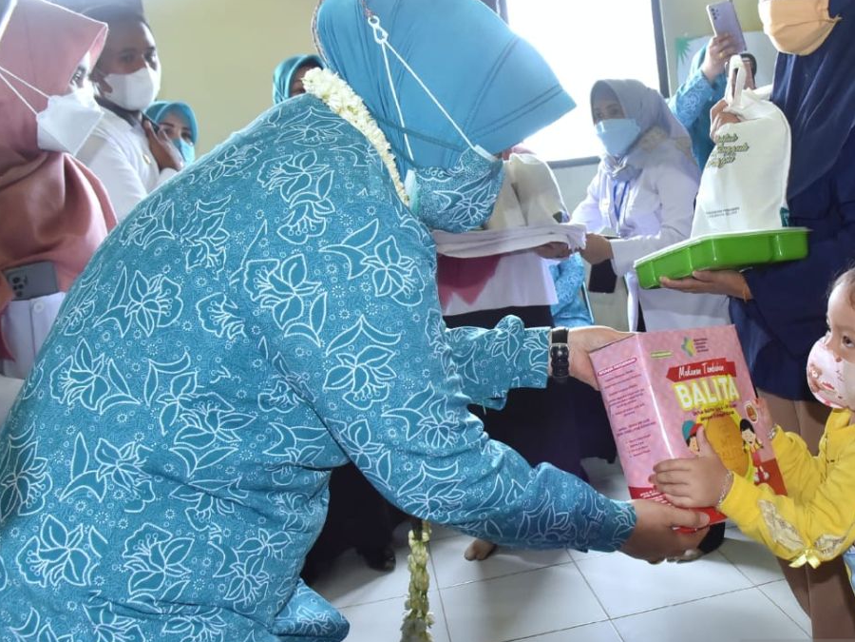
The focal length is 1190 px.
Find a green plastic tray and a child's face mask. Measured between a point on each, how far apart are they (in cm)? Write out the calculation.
Green plastic tray: pixel (723, 255), depth ≈ 175.1 cm
Child's face mask: pixel (847, 381), depth ≈ 149.0 cm
Gap across the image ≈ 21.0 cm
Depth gap = 175.1 - 149.0 = 26.1 cm
Distance = √(gap across the image² + depth gap²) = √(21.0² + 26.1²) = 33.5 cm
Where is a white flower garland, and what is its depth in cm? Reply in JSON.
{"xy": [420, 530], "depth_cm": 149.7}
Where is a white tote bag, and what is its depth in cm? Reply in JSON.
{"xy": [745, 165], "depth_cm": 183.4}
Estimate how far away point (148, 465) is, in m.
1.116
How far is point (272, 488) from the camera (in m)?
1.175
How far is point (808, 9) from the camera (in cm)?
187.0
